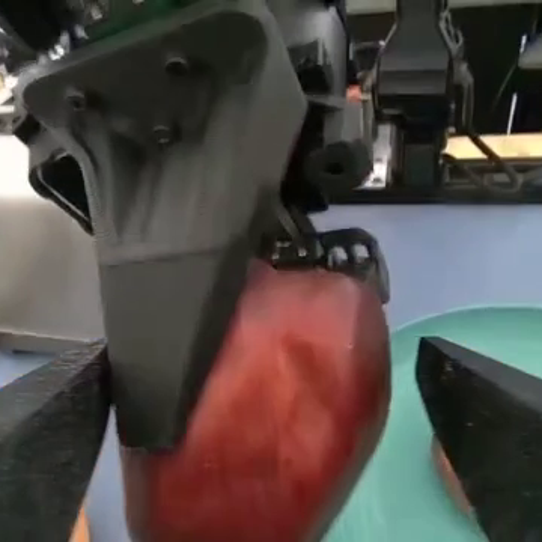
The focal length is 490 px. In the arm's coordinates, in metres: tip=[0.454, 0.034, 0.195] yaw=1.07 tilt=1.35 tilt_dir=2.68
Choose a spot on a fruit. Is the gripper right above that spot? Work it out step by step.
Fruit: at (265, 399)
Spot straight below the gripper: (277, 360)
Error right in the image ~ -0.003 m
Error up in the image ~ -0.018 m
Image right, in the arm's axes = (cos(yaw), sin(yaw)) = (cos(1.07), sin(1.07)) = (0.480, 0.877)
Image up, in the arm's axes = (-sin(yaw), cos(yaw)) = (-0.877, 0.480)
Move = error right * image right + error up * image up = -0.003 * (0.480, 0.877) + (-0.018) * (-0.877, 0.480) = (0.014, -0.011) m
Target = tip + move = (0.454, 0.034) + (0.014, -0.011) = (0.468, 0.023) m
Length of the move = sqrt(0.014**2 + (-0.011)**2) = 0.018 m
Lined up (within 0.02 m)? 0.018 < 0.02, so yes
